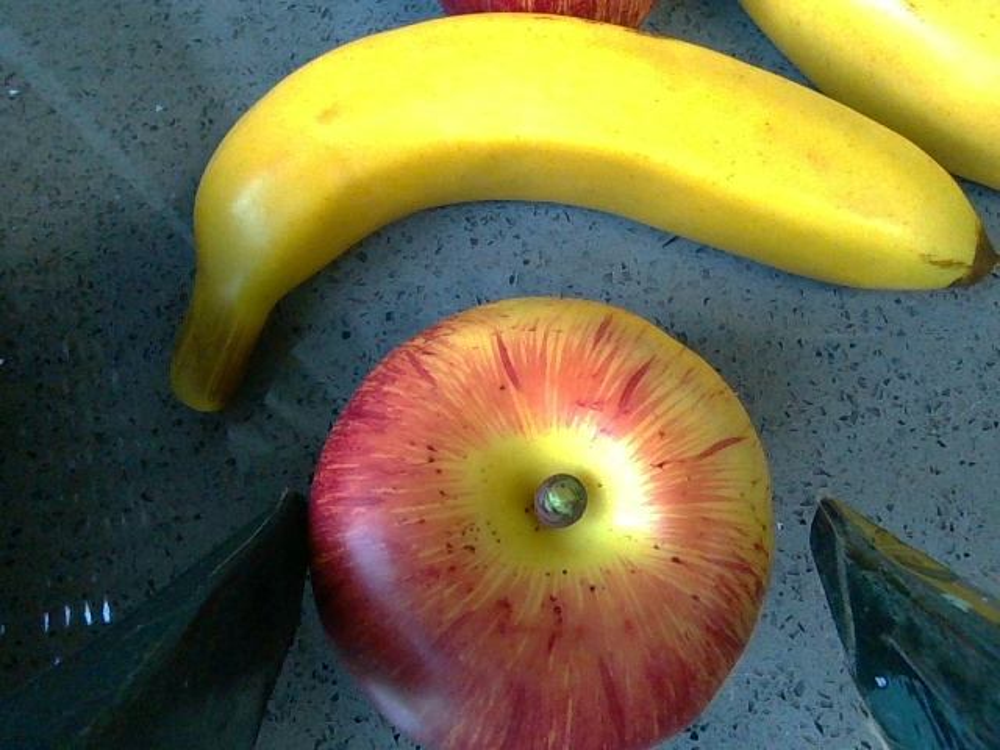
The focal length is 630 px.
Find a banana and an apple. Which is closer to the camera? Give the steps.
Banana: pixel (658, 132), depth: about 13.3 cm
Apple: pixel (539, 508), depth: about 8.3 cm
Depths: 8.3 < 13.3
Closer to the camera: apple
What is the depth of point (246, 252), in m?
0.135
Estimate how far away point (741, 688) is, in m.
0.137
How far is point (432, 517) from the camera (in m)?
0.081
